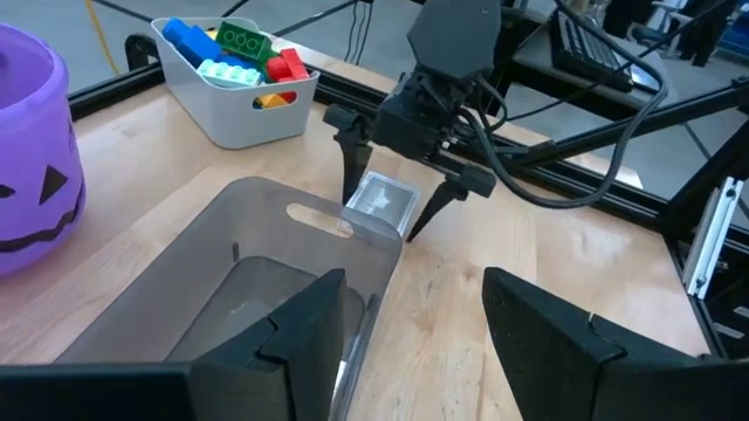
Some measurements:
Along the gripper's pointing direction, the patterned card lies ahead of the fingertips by 30.0 cm.
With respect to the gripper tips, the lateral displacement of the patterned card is 0.8 cm to the left.
